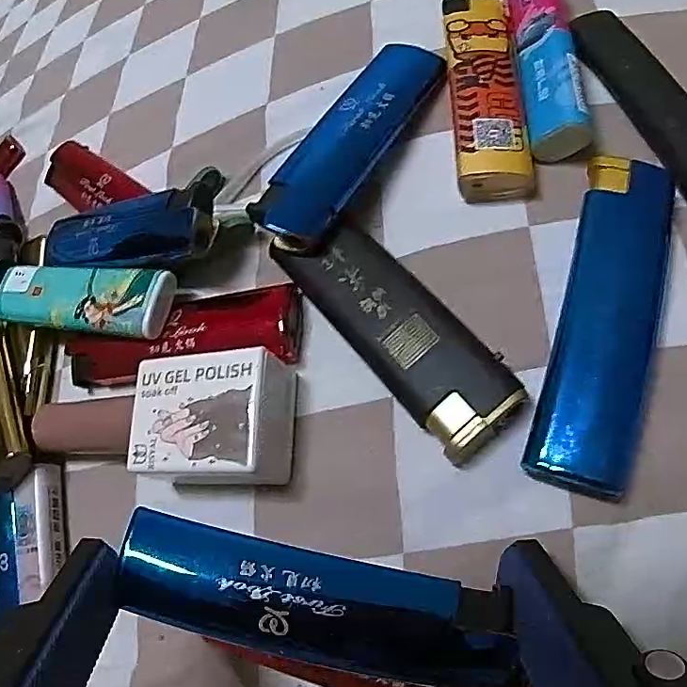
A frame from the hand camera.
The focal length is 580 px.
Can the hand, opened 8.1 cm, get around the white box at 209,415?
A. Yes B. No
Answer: A
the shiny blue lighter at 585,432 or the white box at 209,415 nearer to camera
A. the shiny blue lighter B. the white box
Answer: A
